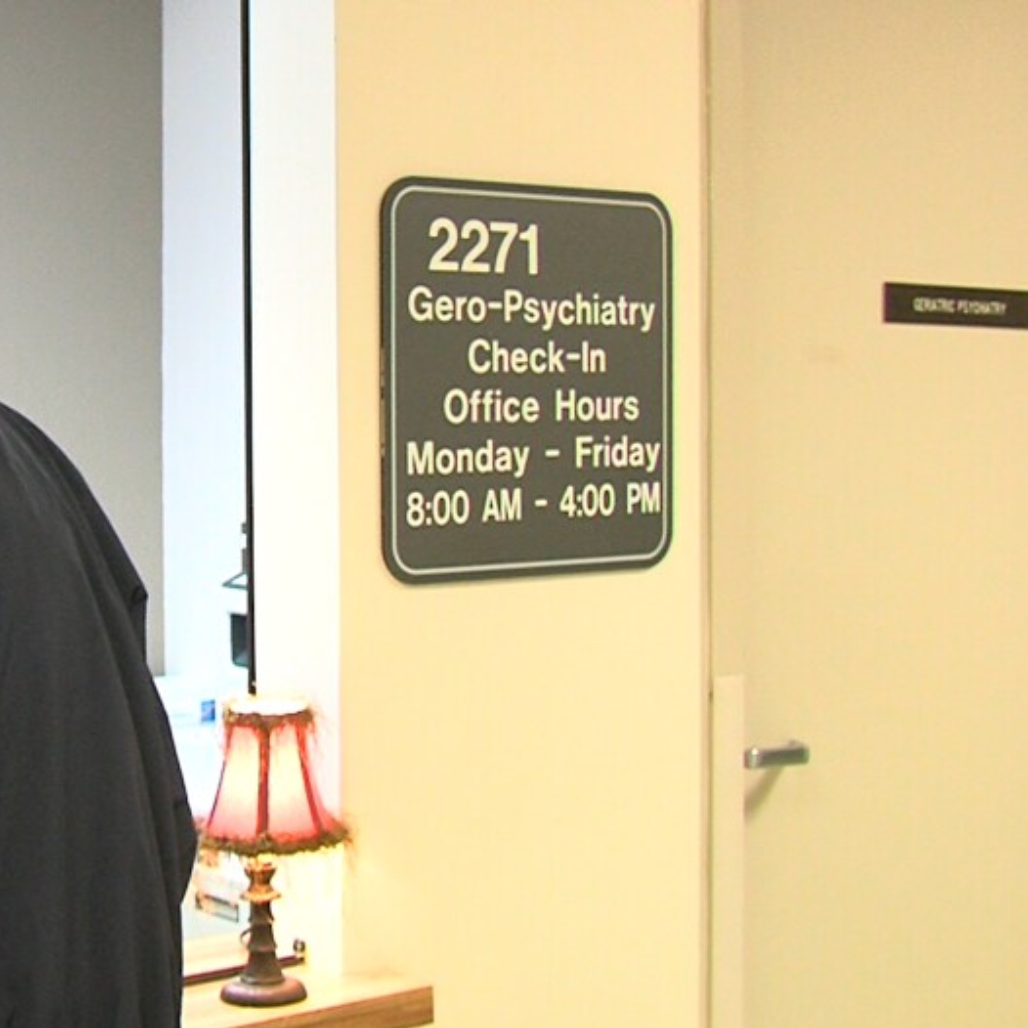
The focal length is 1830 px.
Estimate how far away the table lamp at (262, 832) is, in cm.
204.7
